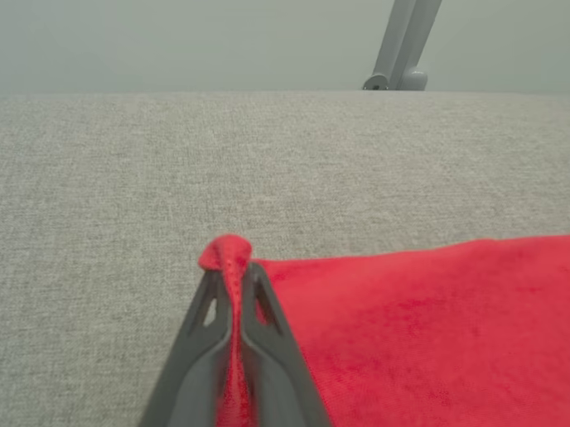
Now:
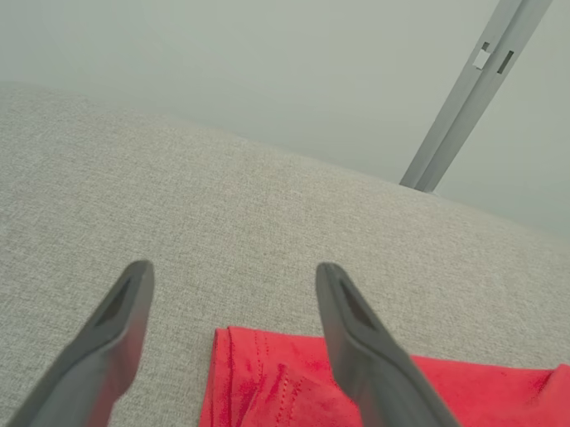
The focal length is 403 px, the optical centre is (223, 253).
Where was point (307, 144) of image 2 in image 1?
[244, 54]
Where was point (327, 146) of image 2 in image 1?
[271, 49]
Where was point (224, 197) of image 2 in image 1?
[130, 279]
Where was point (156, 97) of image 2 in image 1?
[22, 53]
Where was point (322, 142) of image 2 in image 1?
[263, 45]
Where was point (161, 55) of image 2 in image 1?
out of view
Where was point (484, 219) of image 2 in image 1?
[554, 120]
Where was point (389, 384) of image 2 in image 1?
on the gripper
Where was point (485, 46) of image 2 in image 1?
out of view
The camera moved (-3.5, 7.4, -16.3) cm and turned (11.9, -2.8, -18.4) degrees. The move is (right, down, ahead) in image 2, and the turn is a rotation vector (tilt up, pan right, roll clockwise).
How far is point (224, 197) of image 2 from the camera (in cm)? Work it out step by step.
Match in image 1: (130, 279)
Lens distortion: small
Corrected for the turn = (130, 279) rotated by (-11.9, 2.8, 18.4) degrees = (131, 335)
Parallax in y = 335 − 197 = 138 px
Pixels from centre = 335 − 253 = 82 px
Depth = (focal length × move down − pixels from centre × move ahead) / parallax = (403 × 7.4 − 82 × (-16.3)) / 138 = (2982.2 − (-1336.6)) / 138 = 4318.8 / 138 = 31.3 cm
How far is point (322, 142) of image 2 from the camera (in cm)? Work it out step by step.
Match in image 1: (263, 45)
Lens distortion: small
Corrected for the turn = (263, 45) rotated by (-11.9, 2.8, 18.4) degrees = (326, 163)
Parallax in y = 163 − 142 = 21 px
Pixels from centre = 163 − 253 = -90 px
Depth = (focal length × move down − pixels from centre × move ahead) / parallax = (403 × 7.4 − (-90) × (-16.3)) / 21 = (2982.2 − 1467) / 21 = 1515.2 / 21 = 72.2 cm
